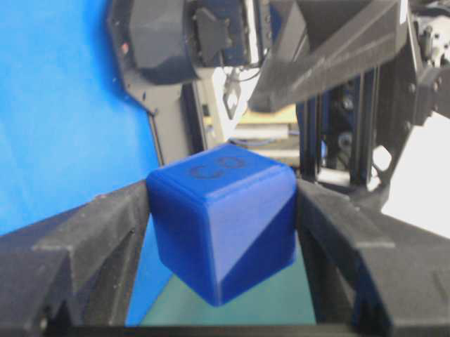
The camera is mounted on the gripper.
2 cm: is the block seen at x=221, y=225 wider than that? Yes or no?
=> yes
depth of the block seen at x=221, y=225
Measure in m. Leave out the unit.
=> 0.130
